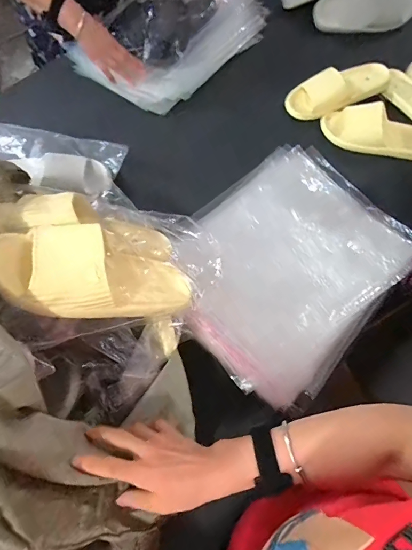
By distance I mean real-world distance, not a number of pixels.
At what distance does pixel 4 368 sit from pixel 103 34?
2.802 ft

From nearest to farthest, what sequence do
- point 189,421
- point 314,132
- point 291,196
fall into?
point 189,421
point 291,196
point 314,132

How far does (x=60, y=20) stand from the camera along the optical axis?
0.772 meters

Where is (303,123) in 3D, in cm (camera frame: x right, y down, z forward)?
(23.6, -36.6, 84.2)

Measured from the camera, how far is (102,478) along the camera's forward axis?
1.146ft

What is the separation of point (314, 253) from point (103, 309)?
1.321ft

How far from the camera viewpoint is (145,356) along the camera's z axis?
1.546 ft

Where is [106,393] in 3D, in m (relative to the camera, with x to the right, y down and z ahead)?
(-0.129, 0.153, 0.451)

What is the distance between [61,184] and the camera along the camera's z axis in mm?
704

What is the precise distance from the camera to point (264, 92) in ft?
2.851

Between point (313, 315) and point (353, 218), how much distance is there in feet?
0.755

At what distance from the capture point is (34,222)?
1.386 feet

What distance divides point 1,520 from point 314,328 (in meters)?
0.451

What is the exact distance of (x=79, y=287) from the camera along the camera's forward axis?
1.247 ft

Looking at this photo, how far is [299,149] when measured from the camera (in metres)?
0.697

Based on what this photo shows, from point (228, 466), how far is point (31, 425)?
194mm

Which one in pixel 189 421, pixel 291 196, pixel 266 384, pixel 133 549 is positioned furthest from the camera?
pixel 291 196

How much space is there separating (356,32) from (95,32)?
76.9 centimetres

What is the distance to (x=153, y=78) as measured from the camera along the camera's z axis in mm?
865

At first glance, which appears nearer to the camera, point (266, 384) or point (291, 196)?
point (266, 384)

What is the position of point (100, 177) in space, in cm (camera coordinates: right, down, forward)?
(-22.2, -20.5, 73.6)

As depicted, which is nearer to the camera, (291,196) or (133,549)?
(133,549)

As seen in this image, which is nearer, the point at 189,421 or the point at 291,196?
the point at 189,421
